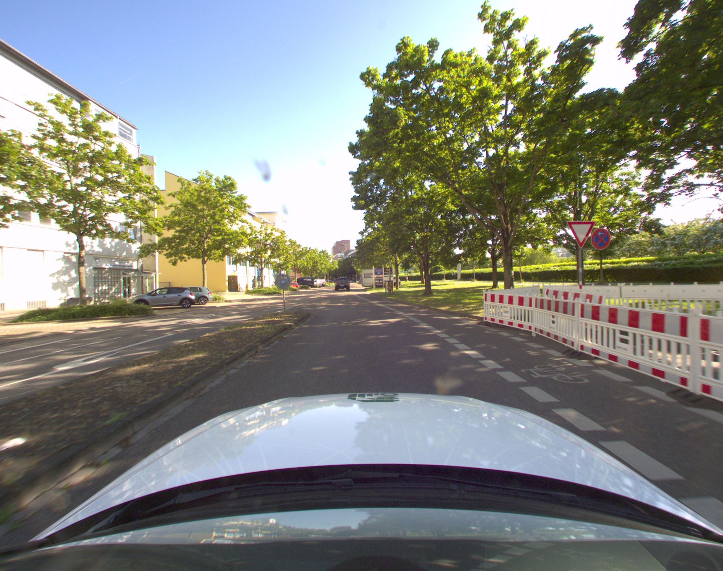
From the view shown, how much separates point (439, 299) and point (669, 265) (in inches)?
1082

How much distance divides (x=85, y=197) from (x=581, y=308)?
18646mm

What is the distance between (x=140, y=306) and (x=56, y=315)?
326cm

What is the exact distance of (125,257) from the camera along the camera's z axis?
27415 millimetres

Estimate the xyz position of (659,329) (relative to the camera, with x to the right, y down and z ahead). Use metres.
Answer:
(4.01, 0.58, 4.10)

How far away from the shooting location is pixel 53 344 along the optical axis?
31.1 feet

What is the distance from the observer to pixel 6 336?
11411 millimetres

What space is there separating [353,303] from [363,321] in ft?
29.0

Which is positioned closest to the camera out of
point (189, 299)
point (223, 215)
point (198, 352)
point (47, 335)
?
point (198, 352)

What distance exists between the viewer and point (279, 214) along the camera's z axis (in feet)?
258

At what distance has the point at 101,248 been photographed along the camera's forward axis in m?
25.0

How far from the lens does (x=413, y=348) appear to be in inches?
262

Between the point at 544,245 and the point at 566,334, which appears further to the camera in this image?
the point at 544,245

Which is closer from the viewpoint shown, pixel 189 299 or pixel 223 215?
pixel 189 299

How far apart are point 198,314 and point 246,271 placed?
38337mm

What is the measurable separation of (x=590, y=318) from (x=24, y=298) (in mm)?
28538

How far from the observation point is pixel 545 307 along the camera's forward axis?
7.32 m

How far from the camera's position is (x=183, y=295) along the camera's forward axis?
852 inches

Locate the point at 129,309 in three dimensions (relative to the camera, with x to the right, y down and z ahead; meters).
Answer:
(-12.25, 1.21, 16.81)

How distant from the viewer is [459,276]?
193 ft

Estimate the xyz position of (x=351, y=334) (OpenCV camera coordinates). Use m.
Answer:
(-0.28, 1.32, 8.61)

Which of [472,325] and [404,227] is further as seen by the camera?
[404,227]

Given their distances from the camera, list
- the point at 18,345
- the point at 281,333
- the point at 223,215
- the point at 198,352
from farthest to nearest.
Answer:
the point at 223,215, the point at 18,345, the point at 281,333, the point at 198,352
